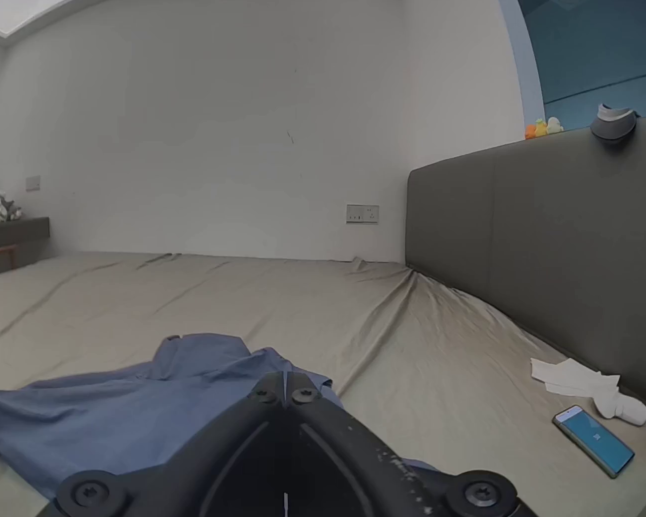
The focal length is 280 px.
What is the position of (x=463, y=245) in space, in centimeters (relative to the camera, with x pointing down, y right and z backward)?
(-4.3, 50.2, -93.5)

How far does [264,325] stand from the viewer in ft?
2.15

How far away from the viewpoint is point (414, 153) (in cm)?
145.7

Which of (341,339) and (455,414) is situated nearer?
(455,414)

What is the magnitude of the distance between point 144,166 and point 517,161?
1670 mm

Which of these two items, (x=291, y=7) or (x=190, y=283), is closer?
(x=190, y=283)

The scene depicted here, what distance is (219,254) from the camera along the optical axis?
4.733ft

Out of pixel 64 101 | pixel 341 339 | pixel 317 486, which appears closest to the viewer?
pixel 317 486

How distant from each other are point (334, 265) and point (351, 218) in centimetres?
29.1

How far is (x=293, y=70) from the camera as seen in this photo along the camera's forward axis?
1.30 meters

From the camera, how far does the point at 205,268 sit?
115.4cm

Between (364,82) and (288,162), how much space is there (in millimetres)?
631

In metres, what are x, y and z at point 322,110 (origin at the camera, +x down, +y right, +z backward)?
(-0.782, 0.012, -1.364)

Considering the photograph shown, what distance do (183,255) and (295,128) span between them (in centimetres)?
89.5

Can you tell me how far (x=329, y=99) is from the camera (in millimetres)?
1356

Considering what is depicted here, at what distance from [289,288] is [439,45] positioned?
4.257 ft

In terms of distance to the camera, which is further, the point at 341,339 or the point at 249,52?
the point at 249,52

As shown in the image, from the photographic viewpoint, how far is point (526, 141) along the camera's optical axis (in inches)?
23.82

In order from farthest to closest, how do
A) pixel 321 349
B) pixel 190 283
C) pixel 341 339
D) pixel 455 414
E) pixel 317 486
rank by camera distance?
pixel 190 283, pixel 341 339, pixel 321 349, pixel 455 414, pixel 317 486

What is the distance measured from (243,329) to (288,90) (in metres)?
1.27

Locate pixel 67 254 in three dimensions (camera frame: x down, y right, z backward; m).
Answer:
(-0.016, -1.491, -1.202)

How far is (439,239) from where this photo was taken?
43.75 inches

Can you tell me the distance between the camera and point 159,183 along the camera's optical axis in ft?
4.36
